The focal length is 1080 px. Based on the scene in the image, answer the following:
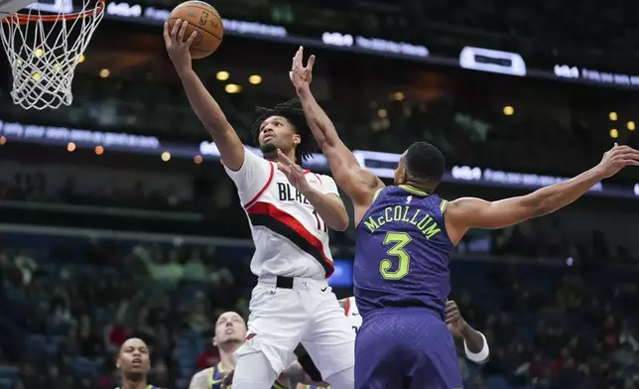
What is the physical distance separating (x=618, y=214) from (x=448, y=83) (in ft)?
14.7

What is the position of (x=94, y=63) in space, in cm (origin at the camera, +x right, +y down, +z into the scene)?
(-361, -211, 1731)

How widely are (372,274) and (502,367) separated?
483 inches

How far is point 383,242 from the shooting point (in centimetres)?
516

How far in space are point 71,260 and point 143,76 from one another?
3360 mm

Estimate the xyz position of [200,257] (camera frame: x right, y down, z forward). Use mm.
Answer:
(-1855, 985, 16844)

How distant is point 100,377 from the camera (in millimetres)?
13820

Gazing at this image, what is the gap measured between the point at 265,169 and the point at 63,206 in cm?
1074

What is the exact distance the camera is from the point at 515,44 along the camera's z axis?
62.0 ft

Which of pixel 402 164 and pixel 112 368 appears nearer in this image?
pixel 402 164

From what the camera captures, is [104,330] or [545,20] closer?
[104,330]

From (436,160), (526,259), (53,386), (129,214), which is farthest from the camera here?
(526,259)

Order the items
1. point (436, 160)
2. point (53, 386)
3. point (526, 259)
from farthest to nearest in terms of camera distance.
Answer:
point (526, 259) → point (53, 386) → point (436, 160)

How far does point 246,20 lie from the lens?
53.3 feet

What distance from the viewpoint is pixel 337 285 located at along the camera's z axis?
18.1m

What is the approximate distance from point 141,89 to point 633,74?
9.03 meters

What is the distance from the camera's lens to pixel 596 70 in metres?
19.3

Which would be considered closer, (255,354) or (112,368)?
(255,354)

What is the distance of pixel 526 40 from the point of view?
1912 cm

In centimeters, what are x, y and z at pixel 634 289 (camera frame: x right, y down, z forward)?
(589, 177, 2014)

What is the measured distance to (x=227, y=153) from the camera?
18.6ft

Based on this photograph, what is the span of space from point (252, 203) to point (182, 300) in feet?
33.8

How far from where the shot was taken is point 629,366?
18172 millimetres
